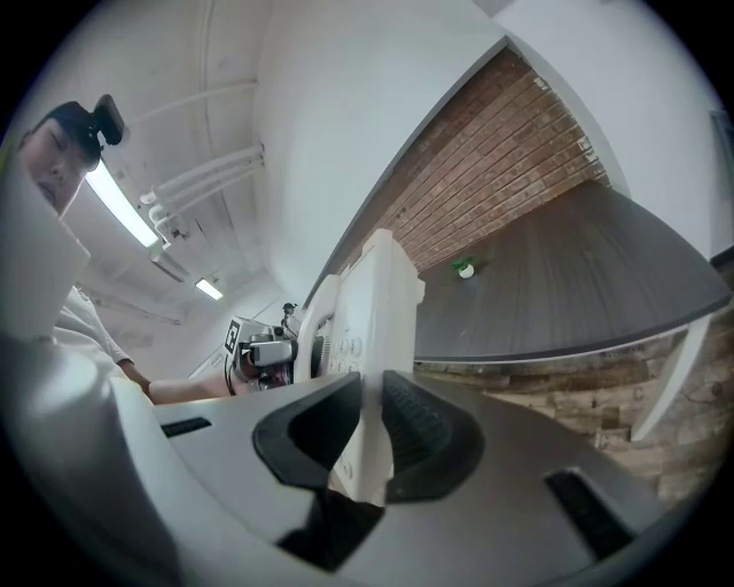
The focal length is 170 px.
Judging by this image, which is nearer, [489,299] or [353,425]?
[353,425]

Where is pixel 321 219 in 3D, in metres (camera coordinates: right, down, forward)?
(-0.471, -0.649, 1.543)

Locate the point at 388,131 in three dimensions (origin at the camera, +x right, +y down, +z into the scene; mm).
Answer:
(87, -812, 713)

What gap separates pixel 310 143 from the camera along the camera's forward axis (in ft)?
3.398

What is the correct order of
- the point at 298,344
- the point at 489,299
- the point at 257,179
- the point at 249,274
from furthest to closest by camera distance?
the point at 249,274 → the point at 257,179 → the point at 489,299 → the point at 298,344

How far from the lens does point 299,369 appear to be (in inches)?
6.80

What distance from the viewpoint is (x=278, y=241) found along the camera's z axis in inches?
103.46

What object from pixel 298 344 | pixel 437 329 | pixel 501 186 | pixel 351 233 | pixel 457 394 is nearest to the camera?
pixel 457 394

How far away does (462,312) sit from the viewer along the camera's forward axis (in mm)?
522

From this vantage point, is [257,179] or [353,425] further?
[257,179]

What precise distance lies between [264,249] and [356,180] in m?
3.451

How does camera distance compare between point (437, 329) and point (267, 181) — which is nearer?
point (437, 329)

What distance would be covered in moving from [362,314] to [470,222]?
3.414ft

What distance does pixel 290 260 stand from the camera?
9.134 feet

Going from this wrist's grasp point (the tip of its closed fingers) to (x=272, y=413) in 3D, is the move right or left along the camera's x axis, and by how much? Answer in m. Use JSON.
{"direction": "left", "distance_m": 0.028}

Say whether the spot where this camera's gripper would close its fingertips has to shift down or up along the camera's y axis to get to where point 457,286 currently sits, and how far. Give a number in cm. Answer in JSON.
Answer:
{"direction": "up", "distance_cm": 6.1}

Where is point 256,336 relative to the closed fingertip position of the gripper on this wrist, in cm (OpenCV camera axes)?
(-17.6, 2.4, 13.4)

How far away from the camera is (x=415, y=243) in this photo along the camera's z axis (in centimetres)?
123.7

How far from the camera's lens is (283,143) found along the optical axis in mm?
1176

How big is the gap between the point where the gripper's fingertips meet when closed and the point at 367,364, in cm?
0.7

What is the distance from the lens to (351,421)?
0.095 meters

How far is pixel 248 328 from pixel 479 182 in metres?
1.088

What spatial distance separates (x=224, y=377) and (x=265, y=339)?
0.127 metres

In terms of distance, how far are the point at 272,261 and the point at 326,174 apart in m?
3.210

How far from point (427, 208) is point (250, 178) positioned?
8.167 feet

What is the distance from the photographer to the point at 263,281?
4450 mm

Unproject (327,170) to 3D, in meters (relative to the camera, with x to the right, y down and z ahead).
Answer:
(-0.326, -0.873, 1.118)
